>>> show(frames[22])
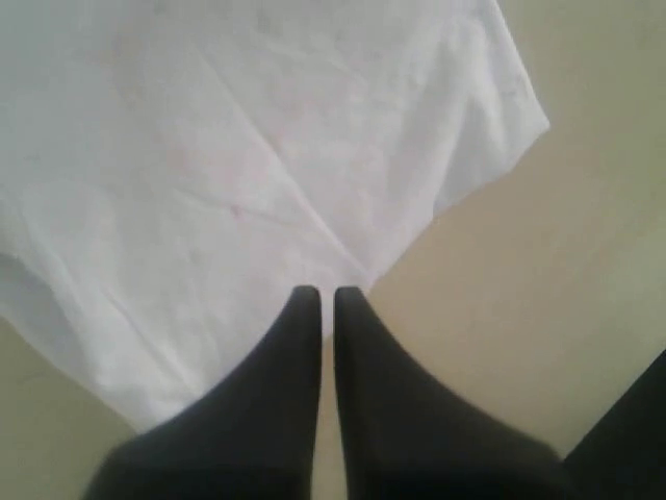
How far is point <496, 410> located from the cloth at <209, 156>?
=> About 200 mm
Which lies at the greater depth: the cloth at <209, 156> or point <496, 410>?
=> Point <496, 410>
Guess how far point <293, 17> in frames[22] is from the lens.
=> About 228 mm
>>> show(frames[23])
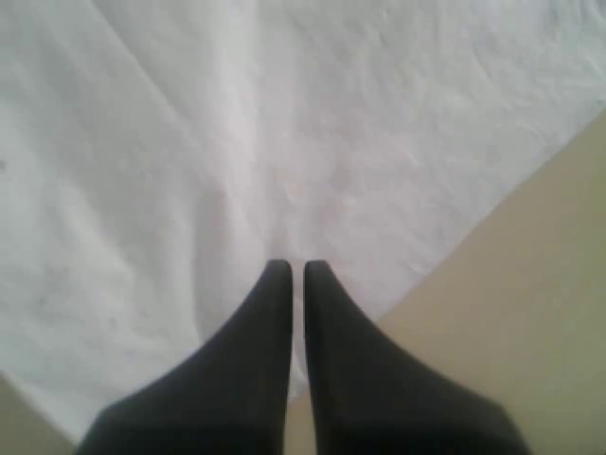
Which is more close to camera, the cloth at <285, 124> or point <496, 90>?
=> The cloth at <285, 124>
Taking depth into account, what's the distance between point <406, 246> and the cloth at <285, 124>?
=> About 85 mm
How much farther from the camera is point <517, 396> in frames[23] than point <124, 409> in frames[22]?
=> 45 mm
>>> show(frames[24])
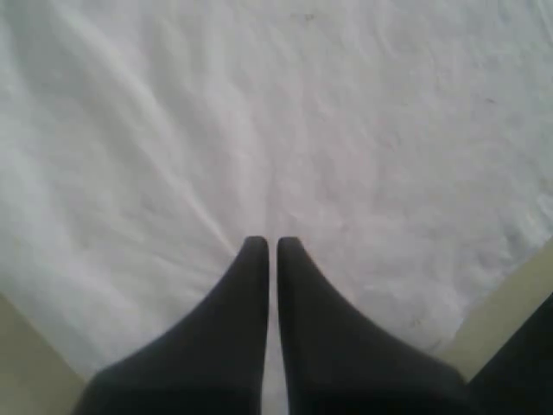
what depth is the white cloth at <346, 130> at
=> About 237 mm
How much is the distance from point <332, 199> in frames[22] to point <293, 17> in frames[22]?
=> About 82 mm
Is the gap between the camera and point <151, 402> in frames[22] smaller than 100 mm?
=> No
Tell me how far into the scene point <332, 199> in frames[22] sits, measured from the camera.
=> About 238 mm
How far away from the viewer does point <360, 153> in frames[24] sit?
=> About 241 mm
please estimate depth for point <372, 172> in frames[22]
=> About 244 mm
